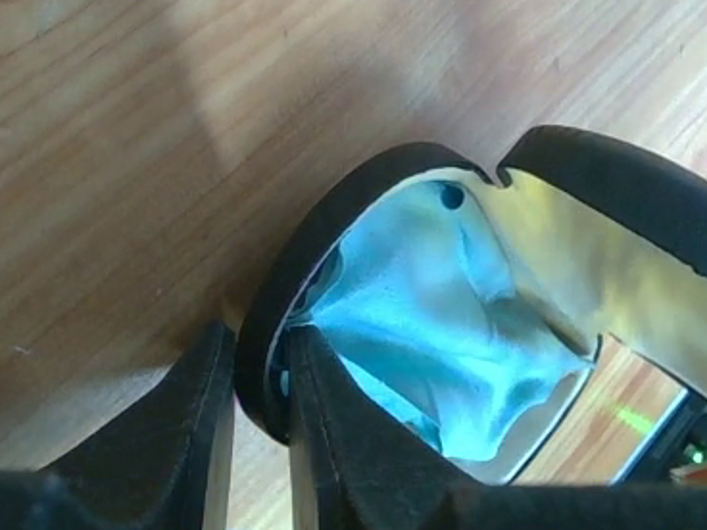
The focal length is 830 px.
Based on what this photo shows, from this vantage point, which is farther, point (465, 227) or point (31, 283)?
point (465, 227)

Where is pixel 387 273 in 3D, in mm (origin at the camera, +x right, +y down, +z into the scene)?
(6, 1, 150)

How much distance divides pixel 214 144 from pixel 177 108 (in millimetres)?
10

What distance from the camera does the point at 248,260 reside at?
14.9 centimetres

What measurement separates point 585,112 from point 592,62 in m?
0.01

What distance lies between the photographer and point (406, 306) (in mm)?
153

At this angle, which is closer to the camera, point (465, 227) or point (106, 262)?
point (106, 262)

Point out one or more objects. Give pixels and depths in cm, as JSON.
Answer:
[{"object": "open black case", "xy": [684, 217], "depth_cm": 13.6}]

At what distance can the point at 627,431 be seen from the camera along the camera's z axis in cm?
39.2

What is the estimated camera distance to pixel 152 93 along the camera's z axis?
0.12 meters

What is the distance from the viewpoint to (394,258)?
0.493 feet

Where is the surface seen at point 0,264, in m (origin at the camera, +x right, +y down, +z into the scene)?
(-0.049, 0.000, 0.110)

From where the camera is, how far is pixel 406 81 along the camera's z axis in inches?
6.26

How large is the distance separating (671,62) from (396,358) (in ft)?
0.47

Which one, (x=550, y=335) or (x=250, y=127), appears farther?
(x=550, y=335)

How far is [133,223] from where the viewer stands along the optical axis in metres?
0.12

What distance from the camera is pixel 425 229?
15.5 centimetres

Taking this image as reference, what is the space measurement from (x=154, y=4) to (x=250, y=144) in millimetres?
32
